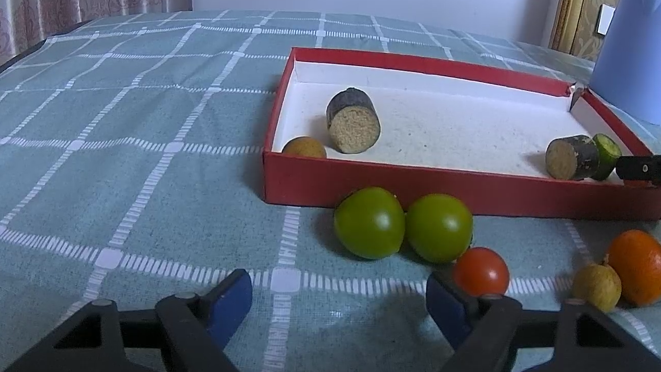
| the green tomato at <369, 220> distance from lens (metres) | 0.171 |
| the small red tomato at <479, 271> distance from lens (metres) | 0.158 |
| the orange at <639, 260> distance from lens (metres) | 0.151 |
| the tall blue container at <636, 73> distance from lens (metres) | 0.412 |
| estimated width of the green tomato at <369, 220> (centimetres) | 3.3 |
